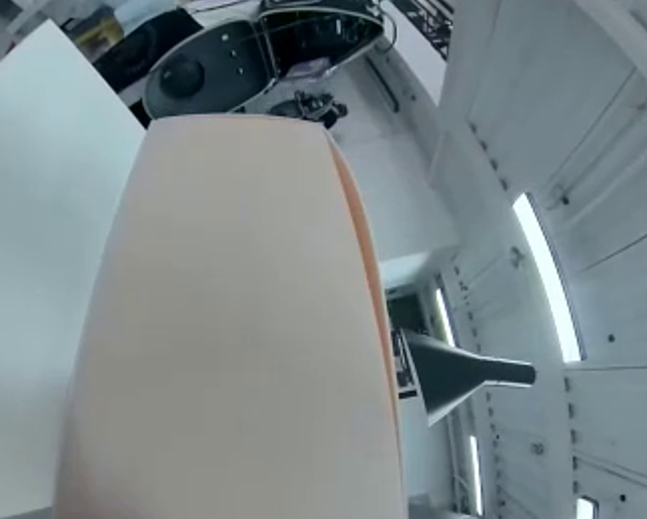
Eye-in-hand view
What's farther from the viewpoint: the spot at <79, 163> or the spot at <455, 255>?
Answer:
The spot at <455, 255>.
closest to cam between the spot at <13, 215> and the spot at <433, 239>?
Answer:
The spot at <13, 215>.
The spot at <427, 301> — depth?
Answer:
17.4ft.
